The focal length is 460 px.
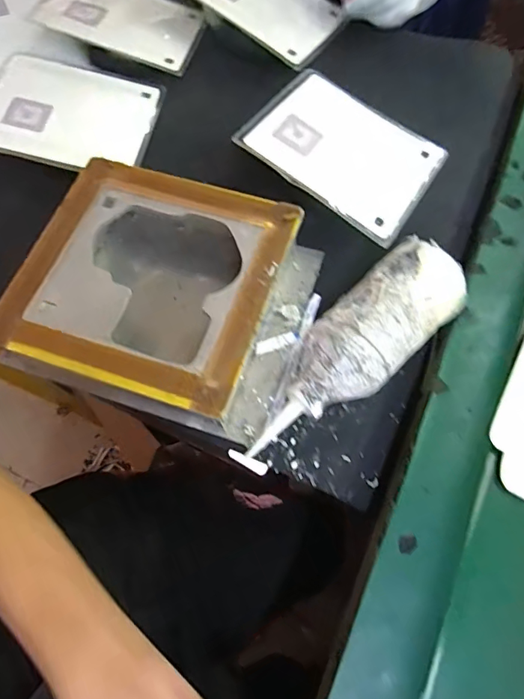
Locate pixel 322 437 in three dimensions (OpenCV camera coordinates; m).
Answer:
(0.051, 0.074, 0.383)

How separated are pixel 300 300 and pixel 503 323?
0.18 metres

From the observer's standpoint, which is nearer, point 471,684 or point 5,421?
point 471,684

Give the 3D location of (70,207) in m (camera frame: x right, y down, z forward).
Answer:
(-0.173, -0.128, 0.418)

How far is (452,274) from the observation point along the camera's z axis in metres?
0.37

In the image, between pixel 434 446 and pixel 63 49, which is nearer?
pixel 434 446

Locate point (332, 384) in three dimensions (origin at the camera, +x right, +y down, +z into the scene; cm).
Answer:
(5.4, 2.7, 35.0)

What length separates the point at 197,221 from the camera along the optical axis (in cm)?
46.9

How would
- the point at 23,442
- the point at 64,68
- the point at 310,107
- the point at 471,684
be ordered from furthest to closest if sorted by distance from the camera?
the point at 23,442
the point at 64,68
the point at 310,107
the point at 471,684

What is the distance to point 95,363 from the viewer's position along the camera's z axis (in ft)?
1.17

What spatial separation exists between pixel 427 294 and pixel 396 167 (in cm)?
16.4

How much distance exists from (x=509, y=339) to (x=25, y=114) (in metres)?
0.51

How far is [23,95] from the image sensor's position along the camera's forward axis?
1.583 feet

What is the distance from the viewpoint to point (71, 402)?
1162 mm

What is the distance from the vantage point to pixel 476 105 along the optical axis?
500mm

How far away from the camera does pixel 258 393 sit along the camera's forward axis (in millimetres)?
400

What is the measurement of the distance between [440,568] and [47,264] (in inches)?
15.37

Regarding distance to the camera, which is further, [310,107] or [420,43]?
[420,43]

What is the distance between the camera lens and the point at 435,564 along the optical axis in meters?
0.32

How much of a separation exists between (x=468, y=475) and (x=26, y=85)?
572mm

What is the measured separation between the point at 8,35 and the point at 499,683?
0.79 meters

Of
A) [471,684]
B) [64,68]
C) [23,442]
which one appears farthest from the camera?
[23,442]

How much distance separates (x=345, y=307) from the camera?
36.3cm
